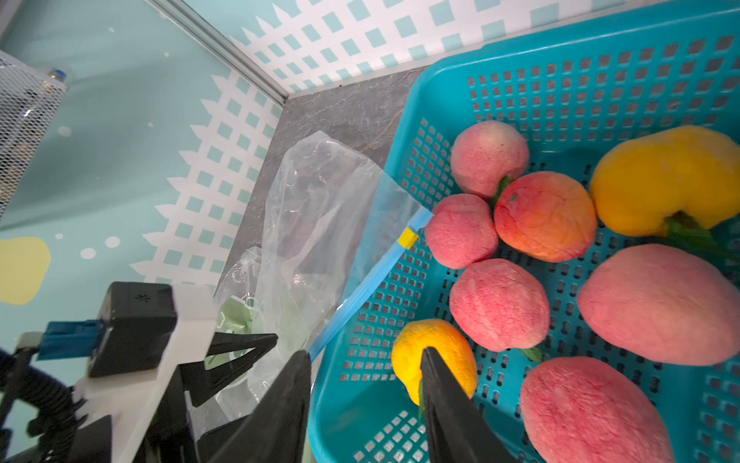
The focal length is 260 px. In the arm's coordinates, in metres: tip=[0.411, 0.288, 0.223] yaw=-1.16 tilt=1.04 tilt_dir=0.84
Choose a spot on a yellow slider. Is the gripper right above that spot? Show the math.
Yellow slider: pixel (409, 238)
Spot straight below the gripper: (491, 362)
Gap right in the picture ≈ -0.022 m
Gap up in the picture ≈ 0.086 m
Picture right, in the arm's axes = (cos(yaw), sin(yaw)) = (cos(-1.16), sin(-1.16)) = (0.399, -0.917)
Picture up, in the arm's axes = (-sin(yaw), cos(yaw)) = (0.917, 0.399)
Move = gap right * picture right + gap up * picture up = -0.022 * (0.399, -0.917) + 0.086 * (0.917, 0.399) = (0.070, 0.054) m
New position = tip + move = (0.411, 0.288) + (0.070, 0.054) = (0.481, 0.342) m
Distance to move = sqrt(0.070^2 + 0.054^2) = 0.088 m
Lined up (within 0.02 m)? 0.088 >= 0.02, so no
